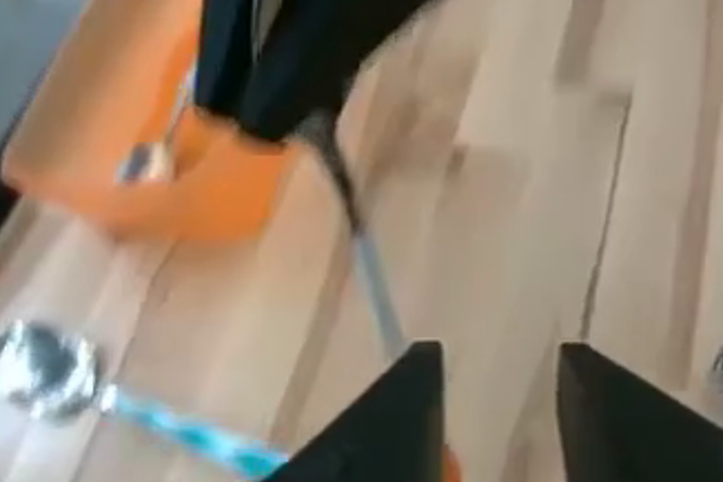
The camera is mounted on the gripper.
For someone behind the camera facing the same way, is the orange bin at (98, 109) on their left-hand side?
A: yes B: no
A

Is a rightward sweep from the image centre the one that risks meeting the orange bin at (98, 109)?
A: no B: yes
A

